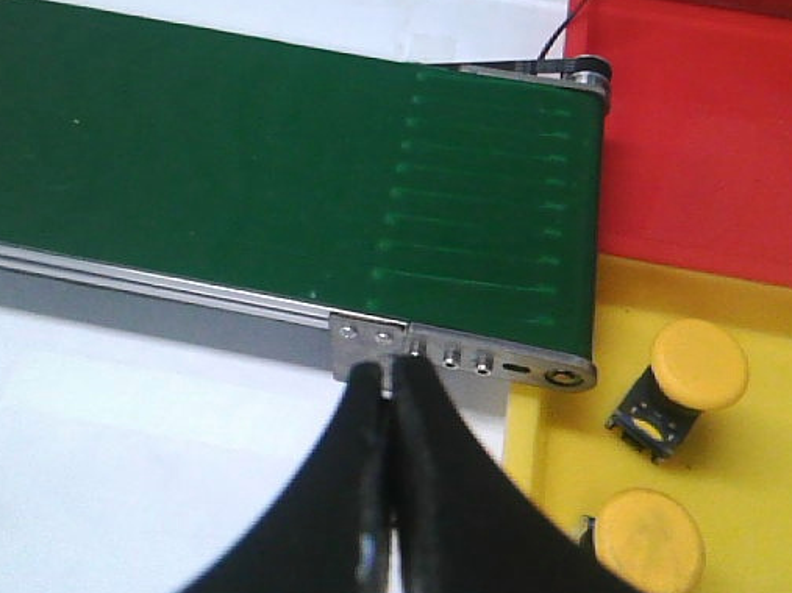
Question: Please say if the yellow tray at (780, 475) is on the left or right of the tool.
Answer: Right.

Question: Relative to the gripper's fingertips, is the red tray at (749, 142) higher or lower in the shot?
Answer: Higher.

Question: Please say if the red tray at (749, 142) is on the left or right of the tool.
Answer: Right.

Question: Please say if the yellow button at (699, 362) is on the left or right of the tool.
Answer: Right.

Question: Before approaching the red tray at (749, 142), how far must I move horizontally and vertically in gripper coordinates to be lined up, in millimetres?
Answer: Right by 217 millimetres, then down by 56 millimetres.

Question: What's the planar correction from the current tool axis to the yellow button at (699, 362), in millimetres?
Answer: Right by 121 millimetres, then down by 94 millimetres.

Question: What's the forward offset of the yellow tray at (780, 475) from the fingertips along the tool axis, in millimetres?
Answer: Around 197 millimetres.

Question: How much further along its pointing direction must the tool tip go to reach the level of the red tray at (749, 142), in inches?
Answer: Around 14.2 inches.

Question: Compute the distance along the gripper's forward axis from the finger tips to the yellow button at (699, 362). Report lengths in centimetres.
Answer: Around 17.0 centimetres.

